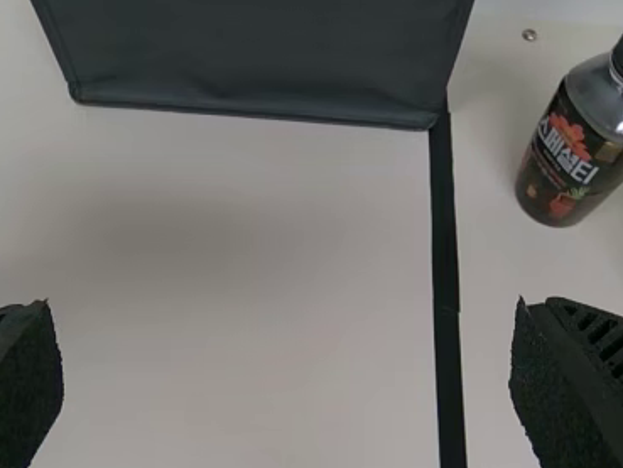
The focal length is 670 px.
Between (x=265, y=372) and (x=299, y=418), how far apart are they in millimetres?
38

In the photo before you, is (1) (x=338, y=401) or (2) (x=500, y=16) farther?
(2) (x=500, y=16)

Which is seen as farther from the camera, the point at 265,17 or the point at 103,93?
the point at 103,93

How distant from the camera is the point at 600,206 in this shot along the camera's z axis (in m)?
0.520

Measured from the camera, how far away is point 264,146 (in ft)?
1.743

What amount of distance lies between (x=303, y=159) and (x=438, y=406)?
216 millimetres

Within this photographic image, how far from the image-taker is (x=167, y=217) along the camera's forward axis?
497 mm

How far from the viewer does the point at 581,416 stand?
8.3cm

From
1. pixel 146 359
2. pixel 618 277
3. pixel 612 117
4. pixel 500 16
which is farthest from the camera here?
pixel 500 16

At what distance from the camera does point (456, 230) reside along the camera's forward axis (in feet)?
1.650

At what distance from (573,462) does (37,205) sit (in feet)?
1.565

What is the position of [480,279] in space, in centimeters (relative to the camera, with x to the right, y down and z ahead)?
(12.4, 3.4, 48.4)

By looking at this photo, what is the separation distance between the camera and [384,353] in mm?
452

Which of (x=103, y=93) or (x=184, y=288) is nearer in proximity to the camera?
(x=184, y=288)

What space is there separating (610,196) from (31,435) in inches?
20.18

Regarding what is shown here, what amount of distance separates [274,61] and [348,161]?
0.095 metres

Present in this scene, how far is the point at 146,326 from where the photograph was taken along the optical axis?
455mm

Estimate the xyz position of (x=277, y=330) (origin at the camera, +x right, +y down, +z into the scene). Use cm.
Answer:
(-2.3, 6.7, 45.7)

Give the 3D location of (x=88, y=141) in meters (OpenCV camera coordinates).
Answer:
(-0.173, -0.072, 0.526)

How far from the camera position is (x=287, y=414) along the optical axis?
0.429 m

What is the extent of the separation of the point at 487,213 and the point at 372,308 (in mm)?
123

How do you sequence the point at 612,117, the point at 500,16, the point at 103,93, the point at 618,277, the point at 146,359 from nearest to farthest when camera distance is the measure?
the point at 612,117, the point at 146,359, the point at 618,277, the point at 103,93, the point at 500,16

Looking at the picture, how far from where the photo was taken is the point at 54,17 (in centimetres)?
46.7
